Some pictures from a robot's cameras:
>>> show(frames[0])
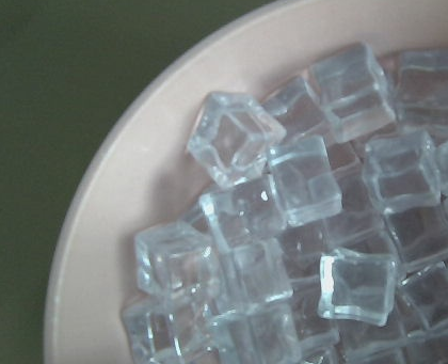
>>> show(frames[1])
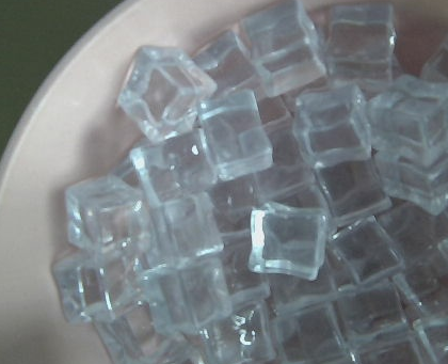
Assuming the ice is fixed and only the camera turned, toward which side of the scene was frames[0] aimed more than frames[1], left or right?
left
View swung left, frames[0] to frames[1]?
no
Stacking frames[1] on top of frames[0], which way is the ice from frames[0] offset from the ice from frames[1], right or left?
right
